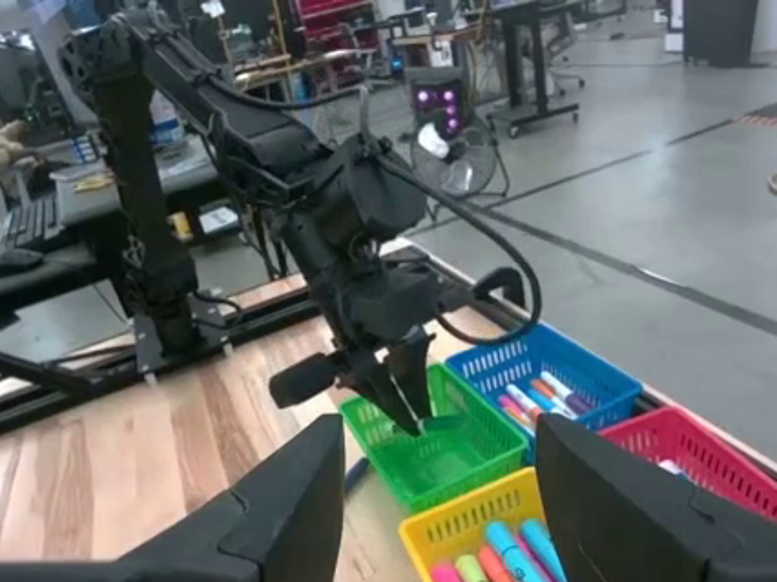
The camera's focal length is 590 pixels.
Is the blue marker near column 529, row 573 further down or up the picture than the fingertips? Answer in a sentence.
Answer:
The blue marker near column 529, row 573 is further down in the picture.
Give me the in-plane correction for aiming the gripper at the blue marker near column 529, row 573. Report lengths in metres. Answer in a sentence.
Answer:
Move 0.085 metres to the right and 0.228 metres down.
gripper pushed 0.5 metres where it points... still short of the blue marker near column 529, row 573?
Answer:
No.
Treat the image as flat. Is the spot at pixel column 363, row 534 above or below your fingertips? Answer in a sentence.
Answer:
The spot at pixel column 363, row 534 appears below the fingertips in the image.
